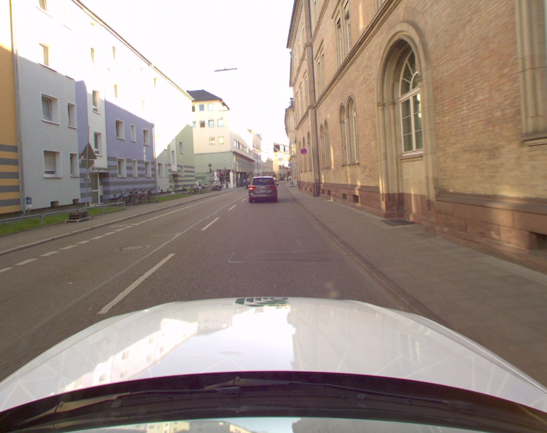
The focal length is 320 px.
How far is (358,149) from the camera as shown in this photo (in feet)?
40.5

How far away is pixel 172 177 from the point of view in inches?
1288

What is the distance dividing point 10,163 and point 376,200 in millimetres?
14743

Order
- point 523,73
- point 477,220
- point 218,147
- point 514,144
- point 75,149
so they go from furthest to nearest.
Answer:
point 218,147 → point 75,149 → point 477,220 → point 514,144 → point 523,73

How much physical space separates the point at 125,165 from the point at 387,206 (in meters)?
19.8

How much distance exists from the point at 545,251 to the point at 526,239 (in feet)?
0.80

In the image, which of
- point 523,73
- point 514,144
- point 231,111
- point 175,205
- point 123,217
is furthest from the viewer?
point 231,111

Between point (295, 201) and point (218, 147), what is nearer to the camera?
point (295, 201)

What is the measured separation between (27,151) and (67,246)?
8892mm

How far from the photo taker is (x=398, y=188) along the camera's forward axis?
9813mm

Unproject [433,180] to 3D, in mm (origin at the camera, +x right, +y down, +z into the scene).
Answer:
(3389, -778, 7019)

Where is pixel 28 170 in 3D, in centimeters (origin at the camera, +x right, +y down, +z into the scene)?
(-1113, -203, 1397)

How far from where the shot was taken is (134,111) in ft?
80.1

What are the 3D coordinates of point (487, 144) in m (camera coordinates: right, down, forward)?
(3.47, -1.17, 5.34)

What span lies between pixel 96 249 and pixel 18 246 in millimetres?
2818

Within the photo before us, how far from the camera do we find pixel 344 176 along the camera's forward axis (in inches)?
591

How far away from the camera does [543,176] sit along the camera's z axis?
14.5 ft

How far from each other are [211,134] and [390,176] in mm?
48930

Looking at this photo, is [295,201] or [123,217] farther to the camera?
[295,201]

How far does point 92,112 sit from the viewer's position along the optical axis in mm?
18912

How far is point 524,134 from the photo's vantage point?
4.54 meters

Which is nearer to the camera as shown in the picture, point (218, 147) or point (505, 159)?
point (505, 159)

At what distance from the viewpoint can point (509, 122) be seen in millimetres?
4786
